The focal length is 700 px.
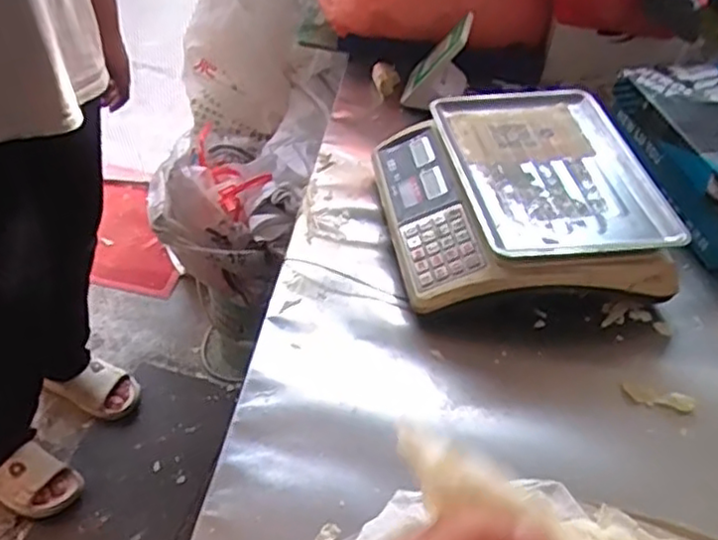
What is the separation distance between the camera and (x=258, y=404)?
74.9cm

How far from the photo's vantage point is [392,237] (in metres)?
0.948

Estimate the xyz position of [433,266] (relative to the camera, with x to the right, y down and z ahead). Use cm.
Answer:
(9.2, -0.4, 85.9)

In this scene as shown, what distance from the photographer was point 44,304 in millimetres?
1222

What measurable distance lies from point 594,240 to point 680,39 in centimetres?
56.7

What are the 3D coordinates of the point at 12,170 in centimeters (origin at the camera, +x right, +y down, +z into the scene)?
(-50.1, -14.4, 101.0)

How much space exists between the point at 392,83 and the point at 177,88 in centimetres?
167.5

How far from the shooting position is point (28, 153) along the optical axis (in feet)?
3.339

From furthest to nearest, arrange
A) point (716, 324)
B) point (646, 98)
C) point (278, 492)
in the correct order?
point (646, 98) > point (716, 324) > point (278, 492)

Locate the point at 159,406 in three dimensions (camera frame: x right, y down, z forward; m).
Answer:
(-0.480, 0.328, 1.679)

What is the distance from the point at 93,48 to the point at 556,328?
0.790 m

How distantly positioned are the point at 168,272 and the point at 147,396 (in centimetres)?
43.3

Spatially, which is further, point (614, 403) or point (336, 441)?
point (614, 403)

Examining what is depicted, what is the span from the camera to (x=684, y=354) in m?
0.856

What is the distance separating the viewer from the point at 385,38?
125.1cm

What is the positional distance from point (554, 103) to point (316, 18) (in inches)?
23.73

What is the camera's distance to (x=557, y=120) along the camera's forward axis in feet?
3.347

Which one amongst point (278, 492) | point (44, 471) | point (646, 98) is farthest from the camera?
point (44, 471)

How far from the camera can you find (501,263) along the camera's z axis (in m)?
0.797

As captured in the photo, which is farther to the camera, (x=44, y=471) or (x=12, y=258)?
(x=44, y=471)

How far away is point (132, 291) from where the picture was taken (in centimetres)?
195.1

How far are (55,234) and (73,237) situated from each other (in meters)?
0.044

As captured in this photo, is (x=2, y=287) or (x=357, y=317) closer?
(x=357, y=317)
